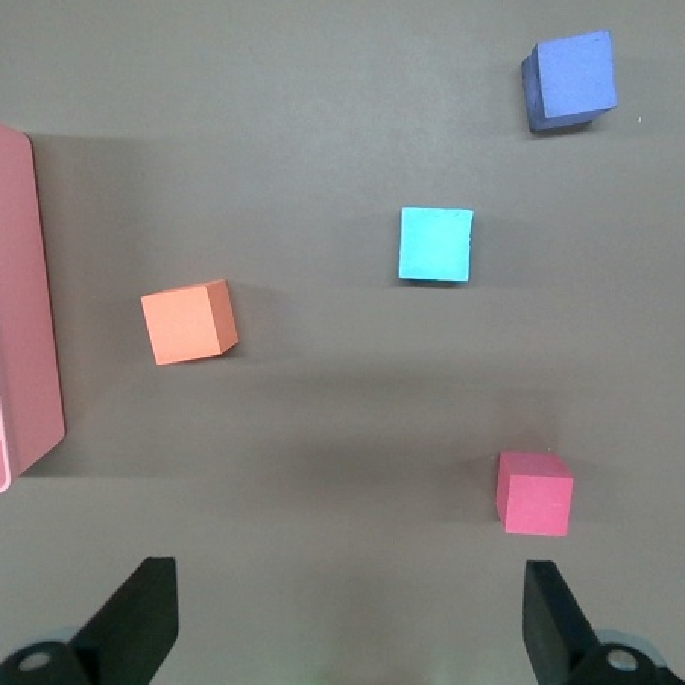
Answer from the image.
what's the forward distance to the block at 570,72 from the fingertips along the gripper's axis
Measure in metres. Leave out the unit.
0.324
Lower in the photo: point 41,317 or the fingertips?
the fingertips
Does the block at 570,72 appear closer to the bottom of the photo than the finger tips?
no
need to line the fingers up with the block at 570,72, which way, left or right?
right
